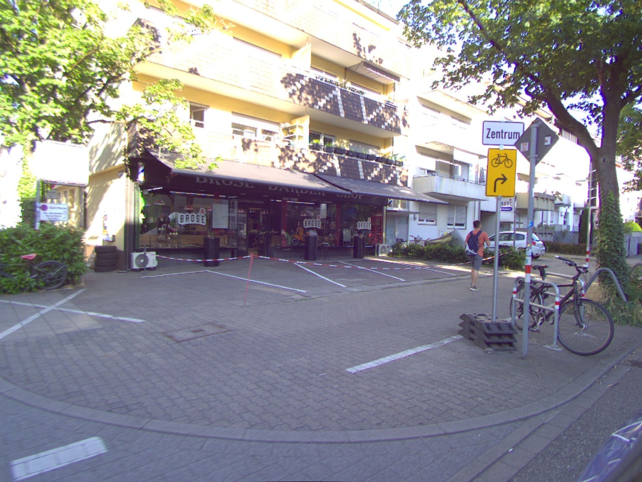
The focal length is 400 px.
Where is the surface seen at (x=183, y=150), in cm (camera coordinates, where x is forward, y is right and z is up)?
(998, -350, 221)

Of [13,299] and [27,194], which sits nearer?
[13,299]

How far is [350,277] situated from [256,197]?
6797 mm

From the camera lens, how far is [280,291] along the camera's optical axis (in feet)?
28.7

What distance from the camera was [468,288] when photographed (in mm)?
10135

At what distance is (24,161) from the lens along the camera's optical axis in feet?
31.2

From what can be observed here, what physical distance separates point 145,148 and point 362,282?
7163 millimetres

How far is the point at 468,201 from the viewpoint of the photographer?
2717cm

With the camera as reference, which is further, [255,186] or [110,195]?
[255,186]

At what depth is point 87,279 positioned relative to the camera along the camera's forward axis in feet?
34.6

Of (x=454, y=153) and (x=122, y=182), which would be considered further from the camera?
(x=454, y=153)

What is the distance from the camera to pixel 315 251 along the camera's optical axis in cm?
1663

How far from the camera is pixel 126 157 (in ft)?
39.7

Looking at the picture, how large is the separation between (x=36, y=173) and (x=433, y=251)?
50.0 ft

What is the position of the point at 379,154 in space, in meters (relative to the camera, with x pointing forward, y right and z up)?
(20.92, 3.08, 4.35)

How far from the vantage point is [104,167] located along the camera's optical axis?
13.4 meters

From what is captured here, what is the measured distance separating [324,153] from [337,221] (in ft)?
13.0

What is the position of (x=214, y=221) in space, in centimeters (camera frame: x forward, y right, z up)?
(1448, -390, 70)

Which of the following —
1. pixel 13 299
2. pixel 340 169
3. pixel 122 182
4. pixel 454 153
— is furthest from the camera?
pixel 454 153

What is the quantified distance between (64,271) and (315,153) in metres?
9.89

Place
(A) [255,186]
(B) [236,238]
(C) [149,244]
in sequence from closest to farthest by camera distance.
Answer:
(C) [149,244] → (A) [255,186] → (B) [236,238]

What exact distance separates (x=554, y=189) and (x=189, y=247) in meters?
32.8

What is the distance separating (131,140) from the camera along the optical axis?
11.6 meters
